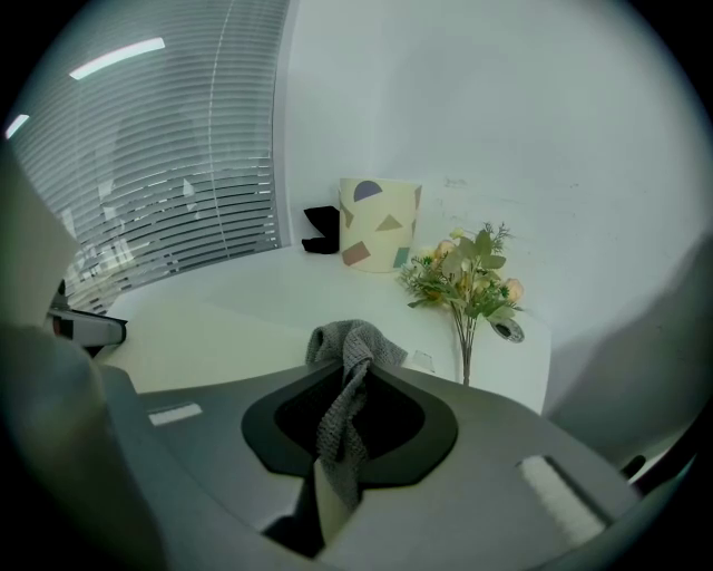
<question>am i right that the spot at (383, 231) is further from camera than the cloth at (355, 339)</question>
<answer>Yes.</answer>
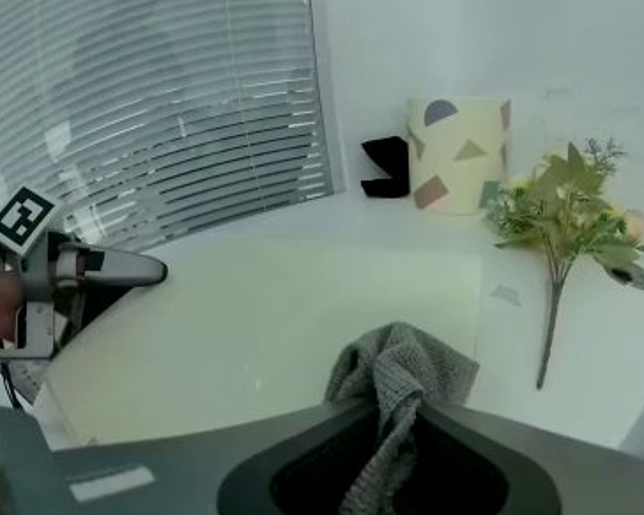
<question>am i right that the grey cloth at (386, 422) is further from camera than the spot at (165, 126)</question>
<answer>No.</answer>
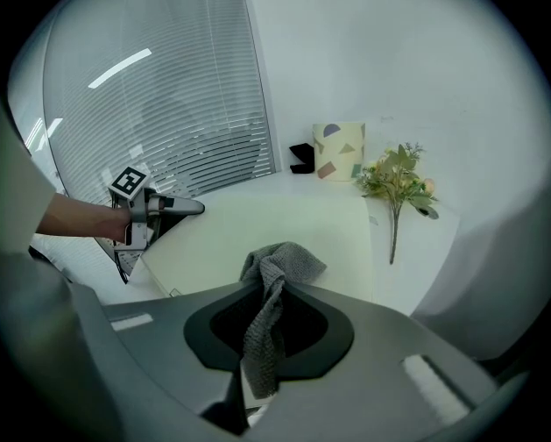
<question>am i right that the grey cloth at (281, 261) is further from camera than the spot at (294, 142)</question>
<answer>No.</answer>
